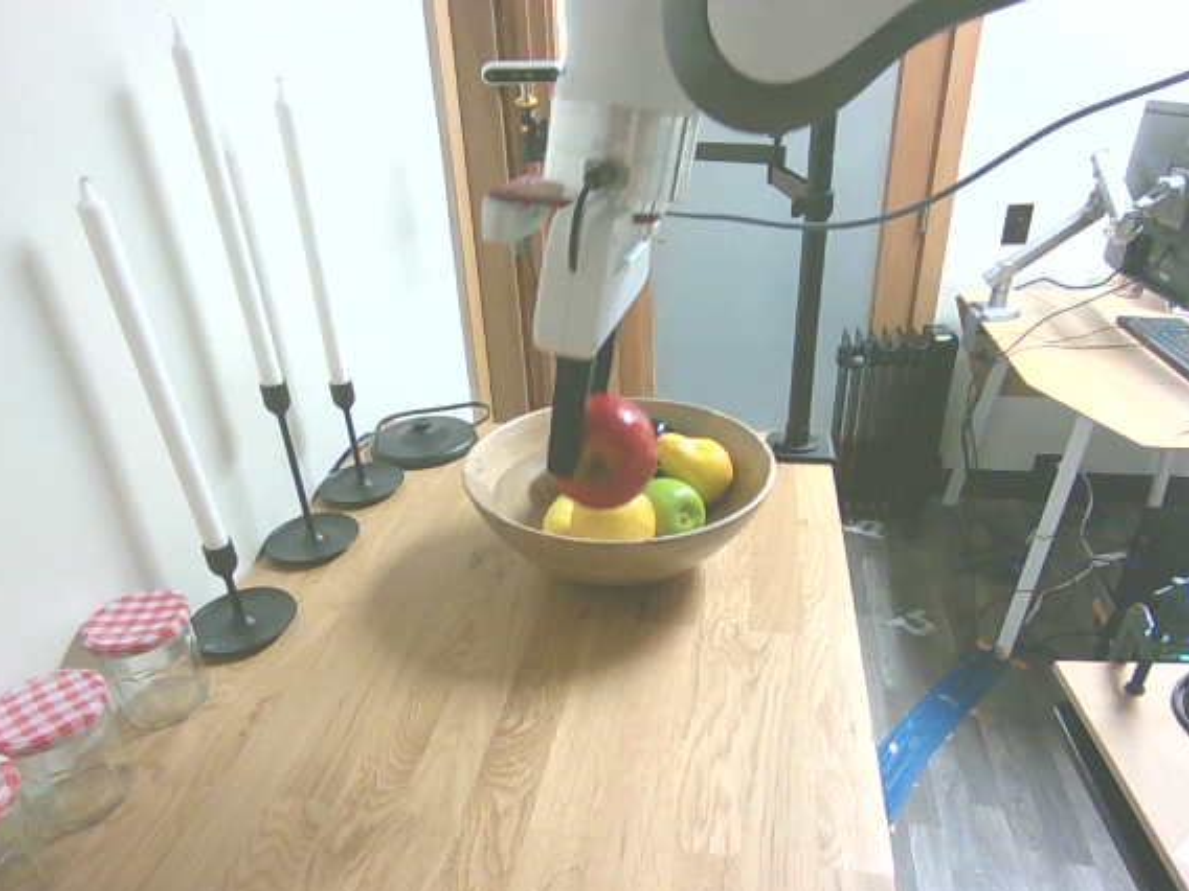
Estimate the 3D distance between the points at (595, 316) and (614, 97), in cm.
11.9
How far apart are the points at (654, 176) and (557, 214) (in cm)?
7.0
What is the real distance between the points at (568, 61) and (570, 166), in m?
0.055
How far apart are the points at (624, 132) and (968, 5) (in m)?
0.176
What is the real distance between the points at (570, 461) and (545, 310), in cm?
13.3
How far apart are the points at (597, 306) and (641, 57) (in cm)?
13.3
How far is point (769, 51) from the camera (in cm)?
33.4
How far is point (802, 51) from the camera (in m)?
0.332
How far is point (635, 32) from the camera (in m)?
0.426
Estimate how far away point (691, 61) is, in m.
0.356
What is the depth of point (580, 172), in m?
0.462
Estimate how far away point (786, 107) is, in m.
0.351
